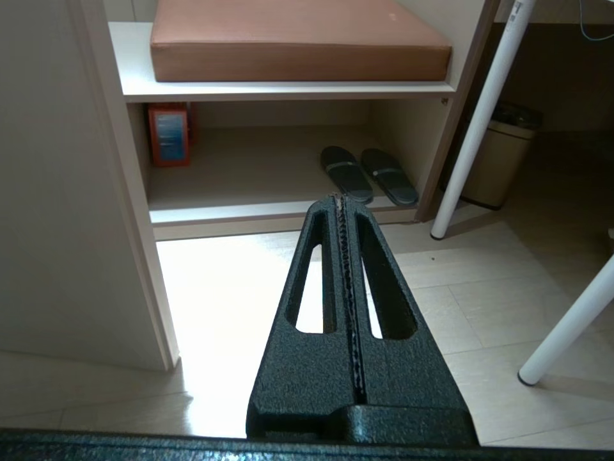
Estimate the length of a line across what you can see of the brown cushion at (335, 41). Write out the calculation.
Real size ~ 68.6 cm
Opposite edges: (150, 41), (448, 41)
Size in the image = 448 - 150 = 298 px
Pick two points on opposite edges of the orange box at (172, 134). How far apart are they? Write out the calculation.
Real size ~ 11.1 cm
Opposite edges: (150, 136), (189, 133)
Size in the image = sqrt((189 - 150)**2 + (136 - 133)**2) = 39 px
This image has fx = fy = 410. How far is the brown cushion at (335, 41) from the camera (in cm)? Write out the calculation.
Distance = focal length * real size / size in the image = 410 * 68.6 / 298 = 94.4 cm
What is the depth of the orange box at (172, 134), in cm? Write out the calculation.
Distance = focal length * real size / size in the image = 410 * 11.1 / 39 = 116.7 cm
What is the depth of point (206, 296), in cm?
99.7
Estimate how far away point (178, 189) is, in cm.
120.2
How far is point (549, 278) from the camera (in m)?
1.116
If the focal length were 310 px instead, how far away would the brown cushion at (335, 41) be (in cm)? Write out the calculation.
Distance = focal length * real size / size in the image = 310 * 68.6 / 298 = 71.4 cm
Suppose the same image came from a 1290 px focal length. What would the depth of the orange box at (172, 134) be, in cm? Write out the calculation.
Distance = focal length * real size / size in the image = 1290 * 11.1 / 39 = 367.2 cm
